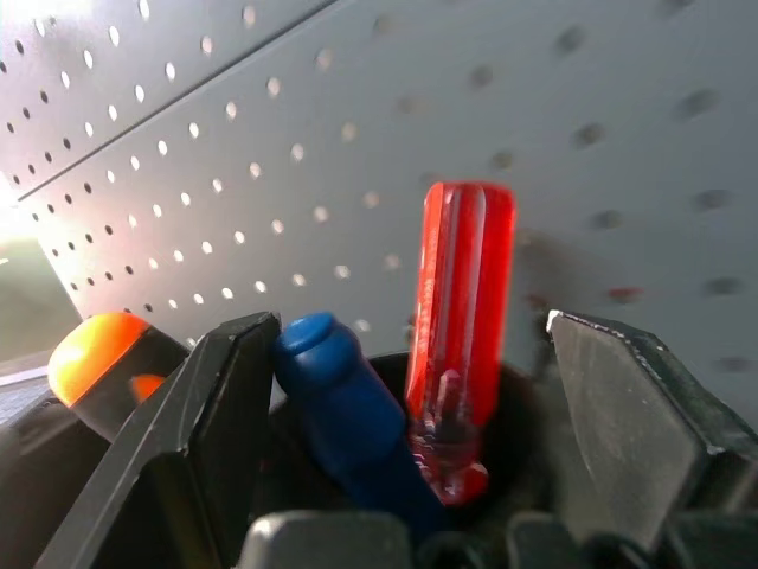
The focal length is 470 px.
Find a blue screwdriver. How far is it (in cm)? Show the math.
Location: (342, 409)
Edge pixels: (313, 452), (401, 409)
Size in the image = sqrt((401 - 313)^2 + (452 - 409)^2) = 98 px
True size ≈ 2.2 cm
Distance from the camera = focal length * true size / size in the image = 470 * 2.2 / 98 = 10.6 cm
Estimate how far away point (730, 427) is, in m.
0.06
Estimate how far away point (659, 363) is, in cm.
7.2
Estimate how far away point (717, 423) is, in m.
0.06
